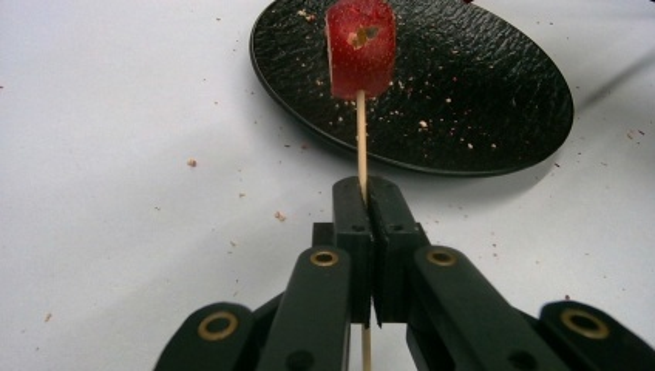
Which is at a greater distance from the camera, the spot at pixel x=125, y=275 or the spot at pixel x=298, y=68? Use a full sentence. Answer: Comparing the spot at pixel x=125, y=275 with the spot at pixel x=298, y=68, the object at greater depth is the spot at pixel x=298, y=68.
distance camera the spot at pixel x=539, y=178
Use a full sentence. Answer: From the lens, the spot at pixel x=539, y=178 is about 19.6 cm away.
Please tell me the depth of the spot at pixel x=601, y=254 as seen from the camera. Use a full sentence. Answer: Measured from the camera, the spot at pixel x=601, y=254 is 16.8 cm away.
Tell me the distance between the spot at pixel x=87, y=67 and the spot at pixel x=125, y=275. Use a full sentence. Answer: The estimated distance from the spot at pixel x=125, y=275 to the spot at pixel x=87, y=67 is 14.7 cm.
